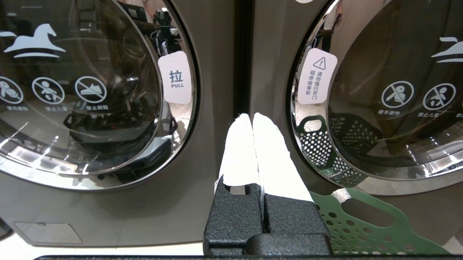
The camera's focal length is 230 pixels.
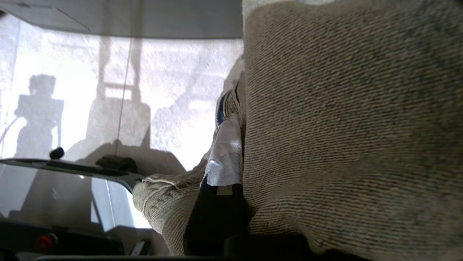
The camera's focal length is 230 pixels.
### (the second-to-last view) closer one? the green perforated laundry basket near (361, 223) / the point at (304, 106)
the point at (304, 106)

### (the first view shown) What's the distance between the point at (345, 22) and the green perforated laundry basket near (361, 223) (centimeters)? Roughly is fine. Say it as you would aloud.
forty-three centimetres

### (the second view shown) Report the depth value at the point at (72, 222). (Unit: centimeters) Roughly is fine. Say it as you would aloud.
thirty-nine centimetres

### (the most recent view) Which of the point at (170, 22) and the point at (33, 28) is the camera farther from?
the point at (33, 28)

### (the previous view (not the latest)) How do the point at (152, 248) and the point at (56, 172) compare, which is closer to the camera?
the point at (56, 172)

